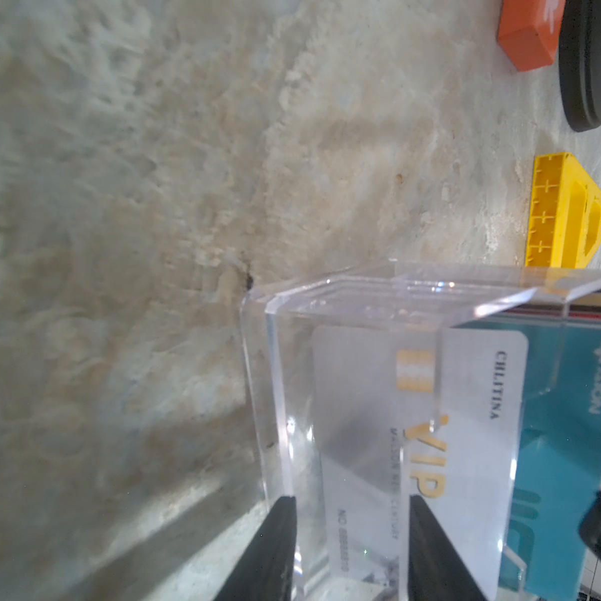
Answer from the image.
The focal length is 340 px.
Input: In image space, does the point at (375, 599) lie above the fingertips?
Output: No.
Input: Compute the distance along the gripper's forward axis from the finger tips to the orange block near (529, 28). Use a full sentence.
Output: The orange block near (529, 28) lies ahead of the gripper tips, along the gripper axis, by 116 mm.
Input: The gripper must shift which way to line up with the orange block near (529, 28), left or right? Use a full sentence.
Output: From the hand's current position, the orange block near (529, 28) is to the right.
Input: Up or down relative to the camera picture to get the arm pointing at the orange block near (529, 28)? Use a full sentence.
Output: From the wrist cam's viewpoint, getting the tool on the orange block near (529, 28) means going up.
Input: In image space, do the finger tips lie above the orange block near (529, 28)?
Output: No.
